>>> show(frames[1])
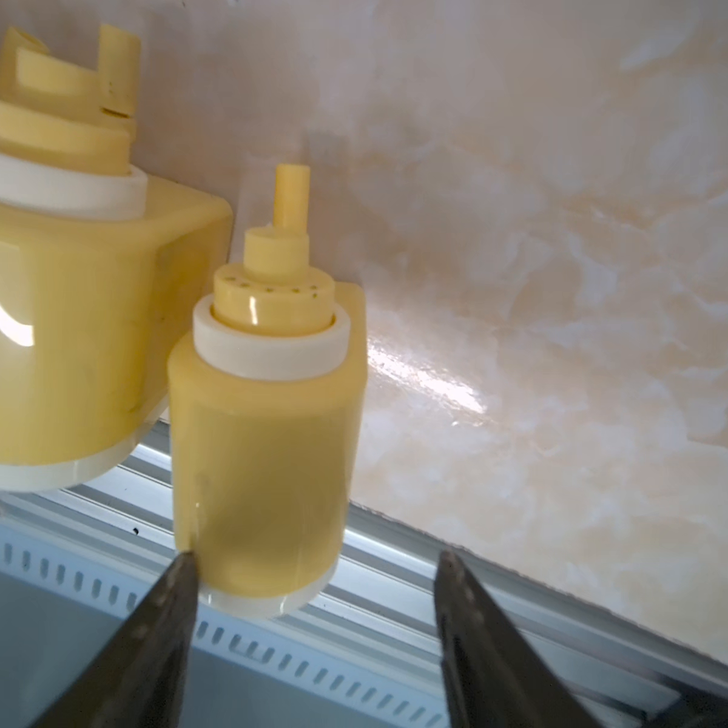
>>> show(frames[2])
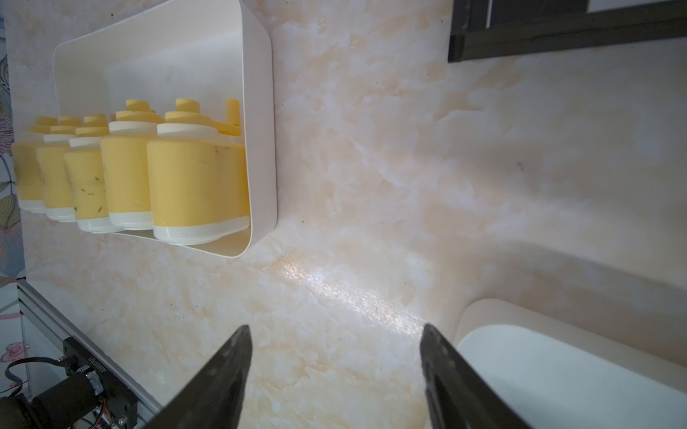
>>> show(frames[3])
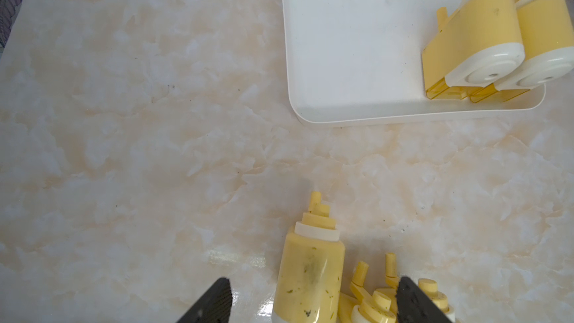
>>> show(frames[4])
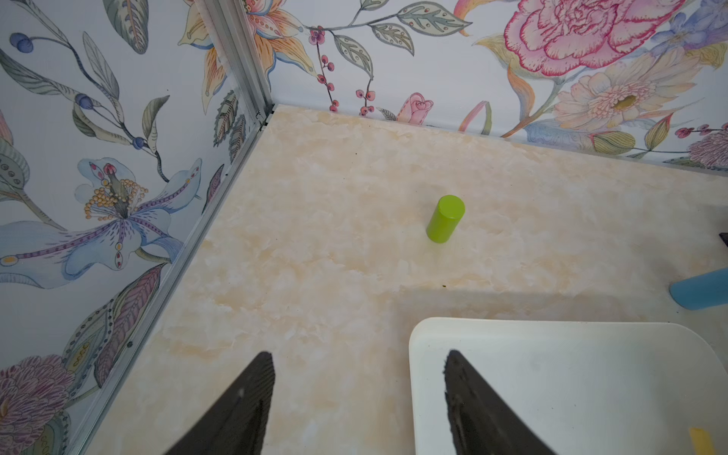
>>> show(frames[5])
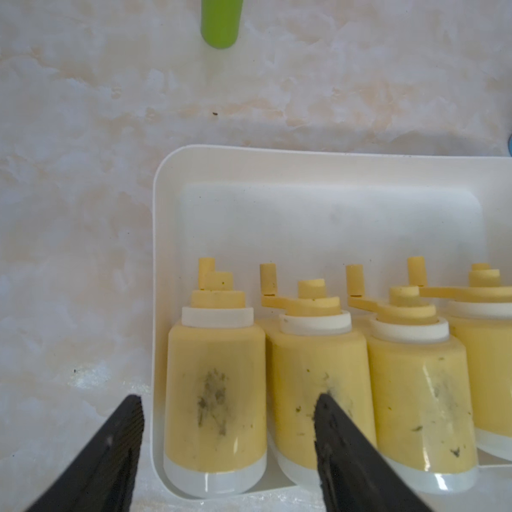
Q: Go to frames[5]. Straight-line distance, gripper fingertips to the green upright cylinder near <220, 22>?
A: Around 0.231 m.
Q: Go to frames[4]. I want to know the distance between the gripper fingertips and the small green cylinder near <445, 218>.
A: Around 0.207 m.
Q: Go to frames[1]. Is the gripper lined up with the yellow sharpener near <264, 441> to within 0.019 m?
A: No.
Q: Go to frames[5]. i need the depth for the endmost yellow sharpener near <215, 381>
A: Around 0.116 m.
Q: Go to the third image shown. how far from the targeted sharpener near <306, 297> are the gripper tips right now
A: Around 0.060 m.
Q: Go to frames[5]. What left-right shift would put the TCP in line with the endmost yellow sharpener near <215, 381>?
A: Left: 0.006 m.
